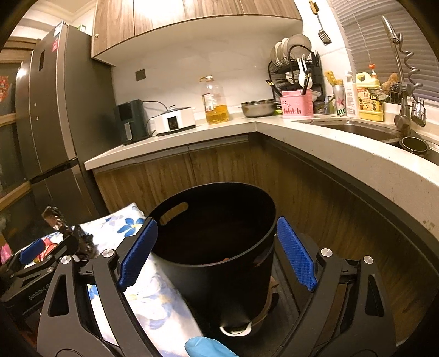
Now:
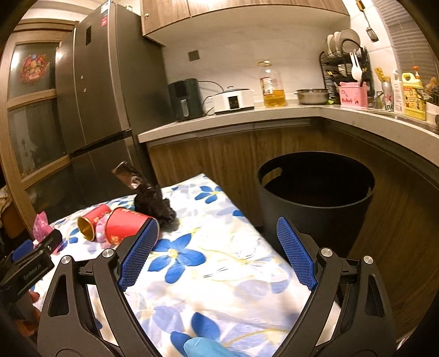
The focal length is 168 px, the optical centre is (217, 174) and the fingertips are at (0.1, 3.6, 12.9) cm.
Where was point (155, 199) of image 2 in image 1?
[77, 236]
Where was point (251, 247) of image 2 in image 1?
[145, 284]
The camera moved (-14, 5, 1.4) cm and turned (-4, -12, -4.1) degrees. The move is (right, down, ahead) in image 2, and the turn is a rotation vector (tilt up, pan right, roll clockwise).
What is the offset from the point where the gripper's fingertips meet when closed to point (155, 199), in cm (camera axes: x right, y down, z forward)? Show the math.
In image 1: (77, 236)
Lens distortion: too large to triangulate
Estimated depth ~ 27.5 cm
Right of the camera ~ -10.7 cm
Down from the camera ~ 4.3 cm
Offset = (right, down, depth) - fingertips = (-10.7, 4.3, 27.5) - (0.1, 3.6, 12.9) = (-10.8, 0.7, 14.6) cm
If I closed now, would that point be between the fingertips? no
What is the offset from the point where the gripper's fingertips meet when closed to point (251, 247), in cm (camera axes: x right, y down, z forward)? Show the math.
In image 1: (145, 284)
Lens distortion: too large to triangulate
Estimated depth ~ 23.9 cm
Right of the camera ~ 5.3 cm
Down from the camera ~ 11.3 cm
Offset = (right, down, depth) - fingertips = (5.3, 11.3, 23.9) - (0.1, 3.6, 12.9) = (5.2, 7.7, 11.0) cm
If I closed now, would that point be between the fingertips? no
